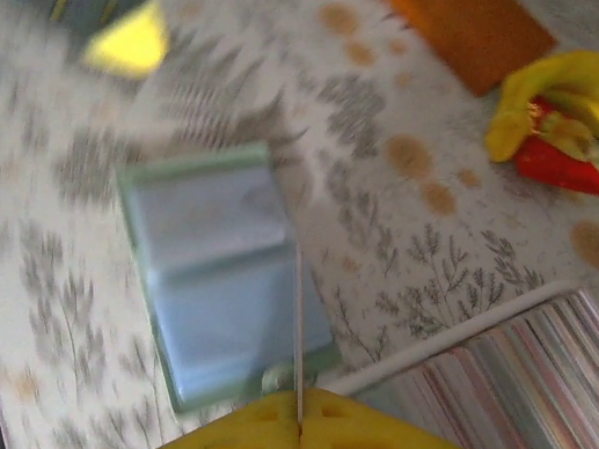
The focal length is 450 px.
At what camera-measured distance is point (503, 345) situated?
25.0 cm

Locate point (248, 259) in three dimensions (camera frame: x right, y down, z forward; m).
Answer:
(-0.032, 0.022, 0.280)

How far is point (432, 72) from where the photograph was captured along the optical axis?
0.41 m

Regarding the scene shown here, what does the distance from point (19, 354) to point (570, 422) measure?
30.0cm

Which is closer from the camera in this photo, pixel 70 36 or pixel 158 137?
pixel 70 36

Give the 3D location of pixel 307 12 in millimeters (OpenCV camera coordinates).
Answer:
(7, -187, 403)

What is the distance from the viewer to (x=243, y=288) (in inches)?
10.72

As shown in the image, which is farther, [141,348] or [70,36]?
[141,348]

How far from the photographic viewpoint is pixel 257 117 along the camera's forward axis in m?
0.34

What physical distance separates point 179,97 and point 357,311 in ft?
0.65

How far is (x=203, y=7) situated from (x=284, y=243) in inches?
8.68

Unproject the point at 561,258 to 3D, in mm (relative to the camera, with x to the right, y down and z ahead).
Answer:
(208, 27, 359)

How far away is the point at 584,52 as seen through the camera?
372mm

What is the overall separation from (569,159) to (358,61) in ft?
0.61

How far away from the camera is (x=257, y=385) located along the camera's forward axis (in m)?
0.26

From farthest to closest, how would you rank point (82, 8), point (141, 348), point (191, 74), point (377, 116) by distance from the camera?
1. point (377, 116)
2. point (191, 74)
3. point (141, 348)
4. point (82, 8)

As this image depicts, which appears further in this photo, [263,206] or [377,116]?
[377,116]

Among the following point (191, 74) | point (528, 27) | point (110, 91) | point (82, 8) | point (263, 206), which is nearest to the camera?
point (82, 8)

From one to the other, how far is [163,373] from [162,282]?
51mm

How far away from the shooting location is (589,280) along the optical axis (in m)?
0.36

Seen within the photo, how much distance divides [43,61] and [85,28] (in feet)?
0.57

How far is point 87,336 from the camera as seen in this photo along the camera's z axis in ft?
0.82

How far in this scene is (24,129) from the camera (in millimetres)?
293
